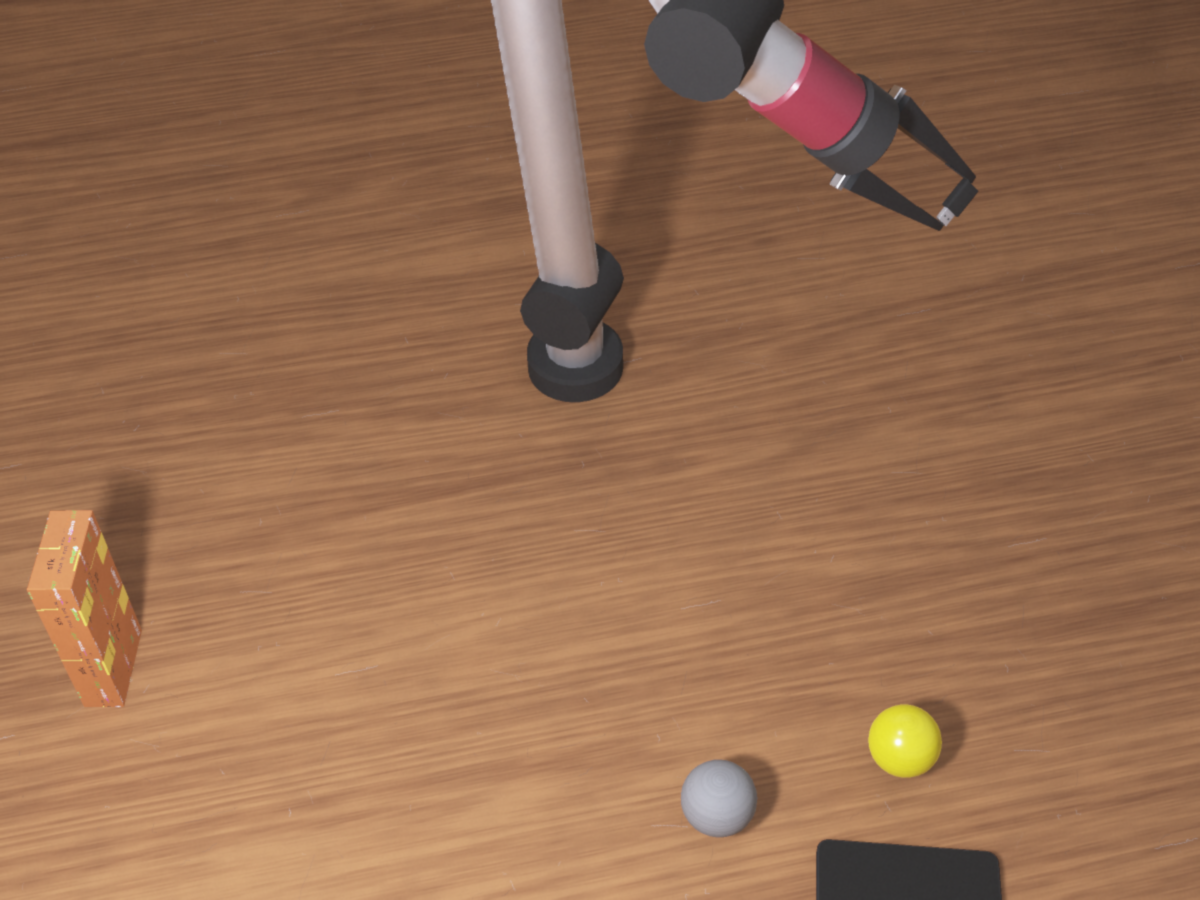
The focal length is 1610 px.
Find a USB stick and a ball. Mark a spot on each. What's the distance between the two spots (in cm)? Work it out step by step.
USB stick: at (957, 201), depth ~ 140.3 cm
Ball: at (905, 741), depth ~ 141.0 cm
Difference across the image ~ 47.4 cm
Depth difference = 141.0 - 140.3 = 0.7 cm
Distance = sqrt(difference across the image**2 + depth difference**2) = sqrt(47.4**2 + 0.7**2) = 47.4 cm
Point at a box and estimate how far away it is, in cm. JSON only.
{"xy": [85, 608], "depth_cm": 141.1}
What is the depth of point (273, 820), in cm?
143.7
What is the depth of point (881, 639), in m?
1.551
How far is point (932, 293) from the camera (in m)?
1.862
